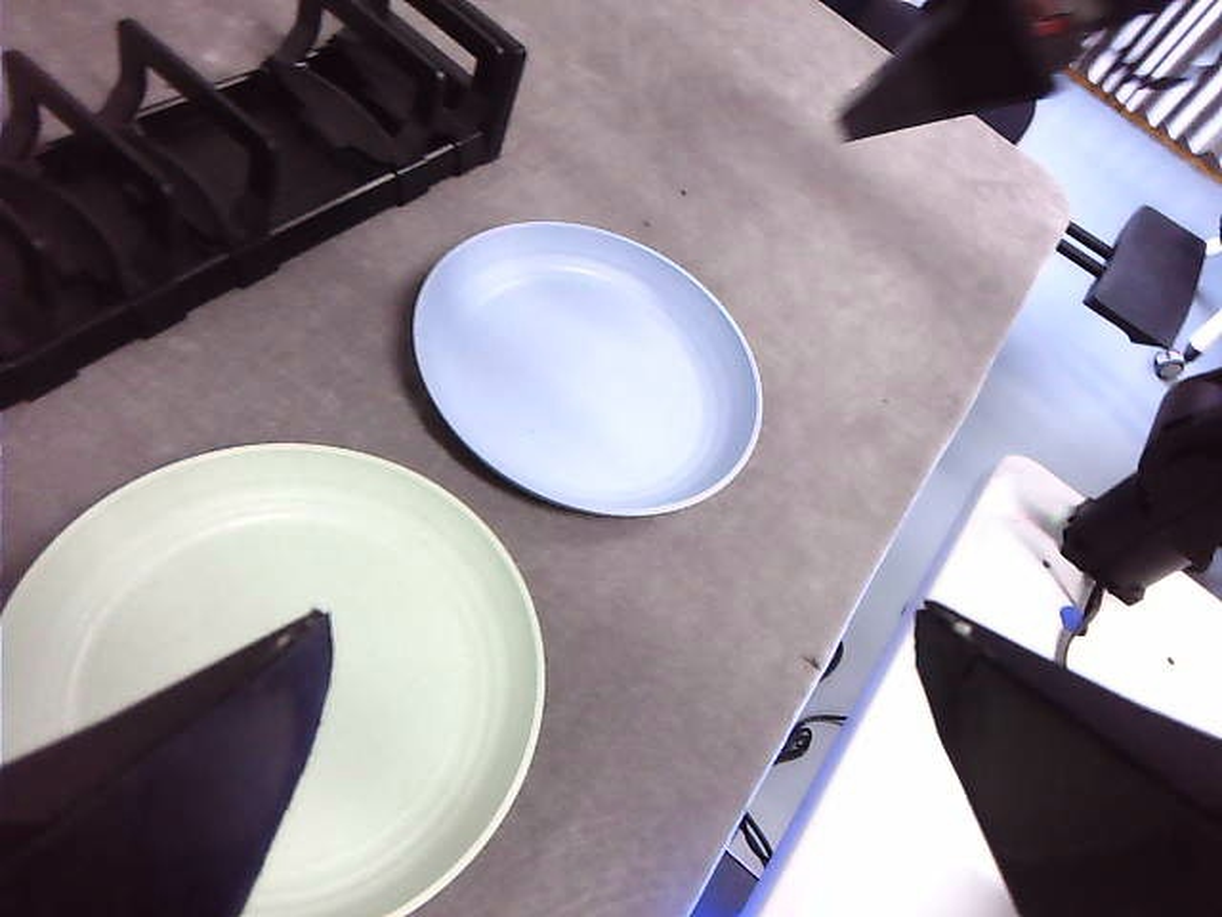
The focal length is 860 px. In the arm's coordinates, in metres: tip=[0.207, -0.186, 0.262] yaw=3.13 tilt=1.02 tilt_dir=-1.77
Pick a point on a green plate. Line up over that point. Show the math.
Green plate: pixel (411, 650)
Spot straight below the gripper: below the image
Offset right in the image ≈ -0.022 m
Offset up in the image ≈ 0.099 m
Image right, in the arm's axes = (cos(yaw), sin(yaw)) = (cos(3.13), sin(3.13)) = (-1.000, 0.012)
Image up, in the arm's axes = (-sin(yaw), cos(yaw)) = (-0.012, -1.000)
Move = offset right × image right + offset up × image up = -0.022 × (-1.000, 0.012) + 0.099 × (-0.012, -1.000) = (0.021, -0.099) m
Target = tip + move = (0.207, -0.186) + (0.021, -0.099) = (0.228, -0.285) m
Distance to move = √(0.021² + (-0.099)²) = 0.101 m
Lined up to begin with (within 0.02 m)? 0.101 ≥ 0.02, so no
